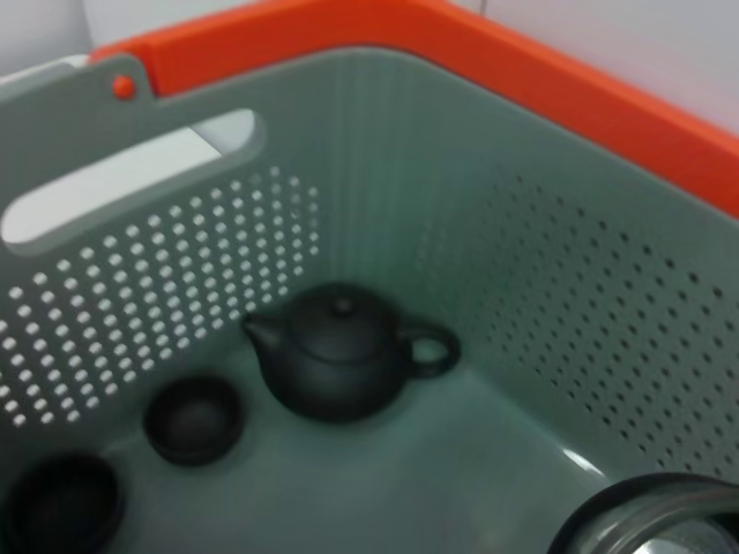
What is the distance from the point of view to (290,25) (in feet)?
0.92

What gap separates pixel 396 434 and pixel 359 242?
10.3 centimetres

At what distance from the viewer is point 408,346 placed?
1.249ft

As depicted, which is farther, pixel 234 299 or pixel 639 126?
pixel 234 299

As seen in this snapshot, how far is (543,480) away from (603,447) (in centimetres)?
3.4

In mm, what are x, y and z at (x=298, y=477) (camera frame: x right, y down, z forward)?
(-39, 98, 347)

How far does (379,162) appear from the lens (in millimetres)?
336

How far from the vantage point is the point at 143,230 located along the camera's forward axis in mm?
292

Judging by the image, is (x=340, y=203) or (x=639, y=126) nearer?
(x=639, y=126)

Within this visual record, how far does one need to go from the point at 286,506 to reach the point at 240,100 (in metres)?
0.19

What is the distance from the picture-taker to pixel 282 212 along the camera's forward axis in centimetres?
33.9

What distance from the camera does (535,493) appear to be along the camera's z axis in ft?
1.15

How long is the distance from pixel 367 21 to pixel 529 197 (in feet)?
0.33

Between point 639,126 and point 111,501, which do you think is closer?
point 639,126

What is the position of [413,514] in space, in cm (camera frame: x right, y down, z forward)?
(1.8, 11.3, 33.8)

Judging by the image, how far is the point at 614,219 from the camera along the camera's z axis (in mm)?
276

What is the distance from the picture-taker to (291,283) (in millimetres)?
378
